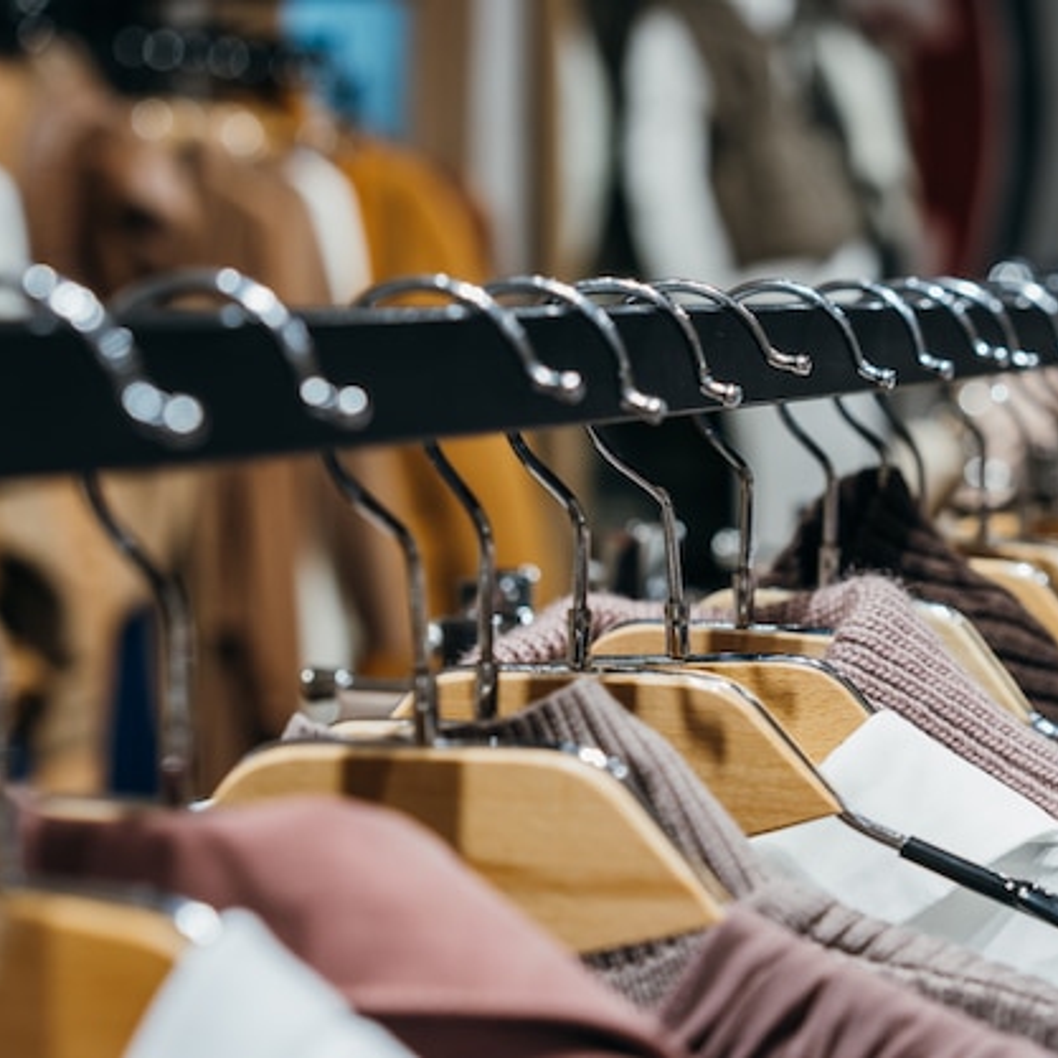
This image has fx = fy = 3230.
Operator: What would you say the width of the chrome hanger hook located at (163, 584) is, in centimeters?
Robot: 5.8 centimeters.
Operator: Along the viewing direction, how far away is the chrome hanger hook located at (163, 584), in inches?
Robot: 27.5 inches.
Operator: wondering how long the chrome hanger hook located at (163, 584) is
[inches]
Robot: 4.2 inches.
